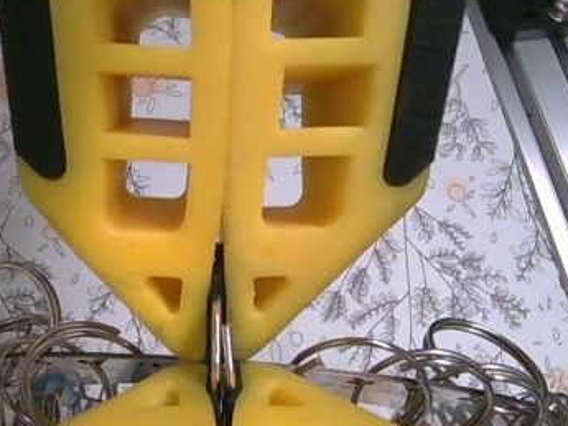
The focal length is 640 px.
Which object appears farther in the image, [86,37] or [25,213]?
[25,213]

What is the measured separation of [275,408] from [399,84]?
0.041 m

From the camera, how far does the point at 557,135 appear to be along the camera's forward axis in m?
0.351

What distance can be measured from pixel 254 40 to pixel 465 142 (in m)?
0.291

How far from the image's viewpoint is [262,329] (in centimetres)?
8.9

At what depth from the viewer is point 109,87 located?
0.244 ft

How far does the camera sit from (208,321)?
0.087m

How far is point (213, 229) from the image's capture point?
3.19 inches

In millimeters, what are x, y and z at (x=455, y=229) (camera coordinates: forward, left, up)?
(324, -82, -7)

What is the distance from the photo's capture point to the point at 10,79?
0.070 m

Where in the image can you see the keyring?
(219, 347)

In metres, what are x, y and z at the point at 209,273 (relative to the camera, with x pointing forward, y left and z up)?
(0.084, 0.010, -0.008)

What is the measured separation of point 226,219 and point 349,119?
2.0 centimetres

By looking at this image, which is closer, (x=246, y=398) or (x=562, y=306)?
(x=246, y=398)

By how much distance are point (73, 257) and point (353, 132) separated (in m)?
0.255

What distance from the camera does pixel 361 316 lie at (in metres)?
0.304

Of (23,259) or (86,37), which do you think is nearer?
(86,37)

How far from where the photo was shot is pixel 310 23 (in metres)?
0.089
